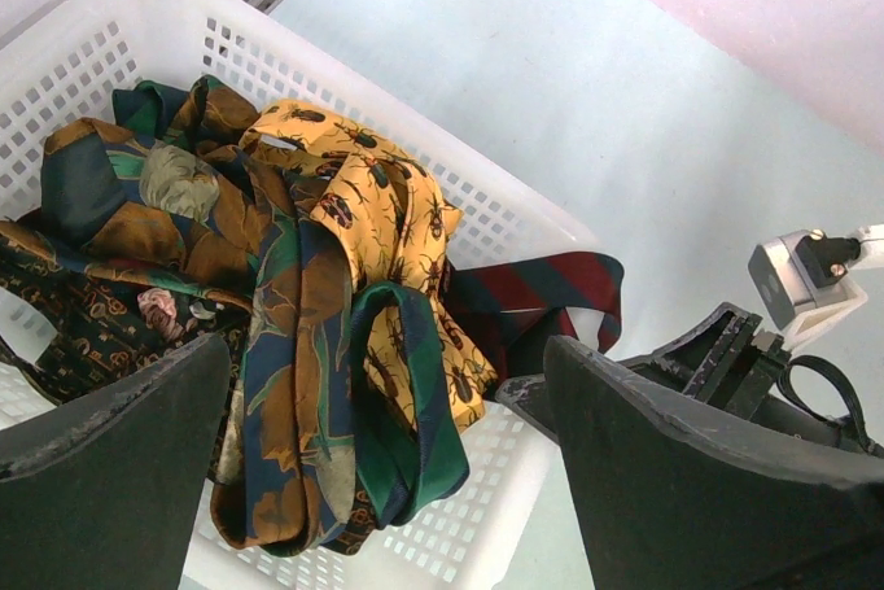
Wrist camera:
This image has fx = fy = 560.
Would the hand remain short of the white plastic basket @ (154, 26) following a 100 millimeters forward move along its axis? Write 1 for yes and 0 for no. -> 1
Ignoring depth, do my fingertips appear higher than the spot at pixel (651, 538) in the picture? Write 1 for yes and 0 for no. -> 1.
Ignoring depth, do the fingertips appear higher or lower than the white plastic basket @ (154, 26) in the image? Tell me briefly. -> The fingertips are lower in the image.
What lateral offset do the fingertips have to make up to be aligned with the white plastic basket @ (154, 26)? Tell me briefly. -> Around 140 millimeters left.
